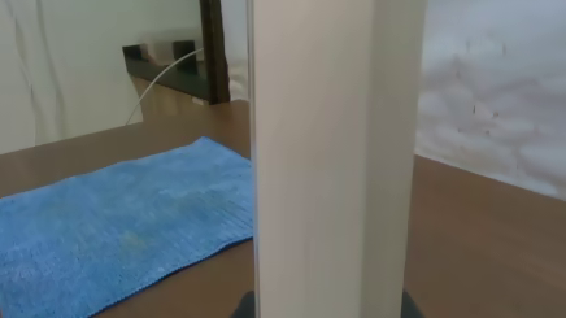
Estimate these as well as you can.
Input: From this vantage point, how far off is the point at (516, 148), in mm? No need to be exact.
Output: Depth: 469 mm.
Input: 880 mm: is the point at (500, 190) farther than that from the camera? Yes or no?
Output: No.
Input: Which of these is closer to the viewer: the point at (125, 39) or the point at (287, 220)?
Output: Closer: the point at (287, 220)
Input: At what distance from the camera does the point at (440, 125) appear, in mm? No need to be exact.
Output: Its depth is about 546 mm.
